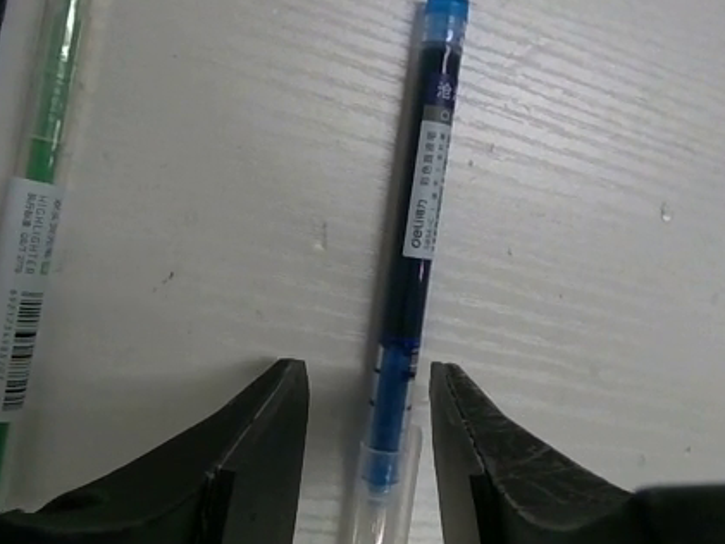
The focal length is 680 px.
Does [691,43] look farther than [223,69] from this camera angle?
Yes

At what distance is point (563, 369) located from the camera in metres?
0.17

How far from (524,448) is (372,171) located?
80 mm

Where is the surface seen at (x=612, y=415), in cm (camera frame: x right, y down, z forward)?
(6.5, 3.8, 17.2)

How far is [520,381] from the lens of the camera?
0.17 m

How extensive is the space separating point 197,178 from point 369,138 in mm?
39

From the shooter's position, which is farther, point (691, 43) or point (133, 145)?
point (691, 43)

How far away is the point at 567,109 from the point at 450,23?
3.6cm

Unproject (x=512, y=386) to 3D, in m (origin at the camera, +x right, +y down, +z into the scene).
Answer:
(0.037, 0.029, 0.165)

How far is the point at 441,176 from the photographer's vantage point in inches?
6.08

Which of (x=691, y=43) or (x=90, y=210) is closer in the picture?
(x=90, y=210)

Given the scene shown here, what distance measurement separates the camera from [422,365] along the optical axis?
0.16 meters

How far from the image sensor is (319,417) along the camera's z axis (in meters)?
0.16

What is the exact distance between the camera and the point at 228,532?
0.264 feet

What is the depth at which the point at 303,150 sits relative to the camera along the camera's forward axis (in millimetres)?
150

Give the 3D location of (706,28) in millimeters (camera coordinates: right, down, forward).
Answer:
(87, -61, 168)

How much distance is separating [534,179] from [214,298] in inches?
3.15

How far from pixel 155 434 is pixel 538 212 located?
102 millimetres

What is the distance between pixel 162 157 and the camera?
0.14 metres

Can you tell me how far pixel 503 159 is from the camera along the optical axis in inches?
6.29

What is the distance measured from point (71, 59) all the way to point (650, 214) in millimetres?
137
